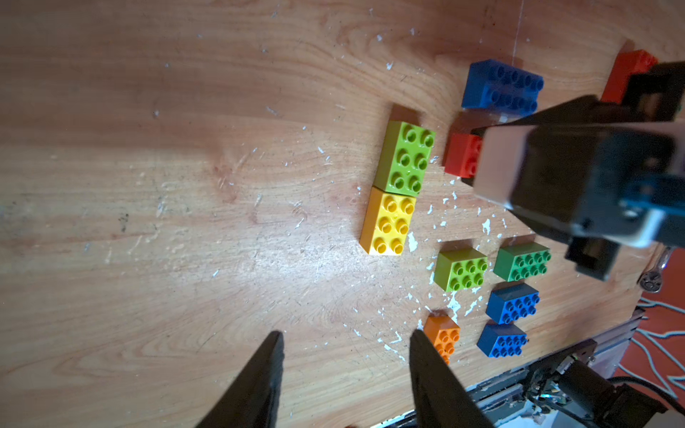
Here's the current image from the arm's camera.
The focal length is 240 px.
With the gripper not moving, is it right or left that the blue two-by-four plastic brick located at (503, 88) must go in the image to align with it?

Left

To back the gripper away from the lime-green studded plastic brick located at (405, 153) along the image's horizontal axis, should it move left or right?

Left

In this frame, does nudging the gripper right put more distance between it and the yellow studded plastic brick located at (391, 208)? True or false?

False

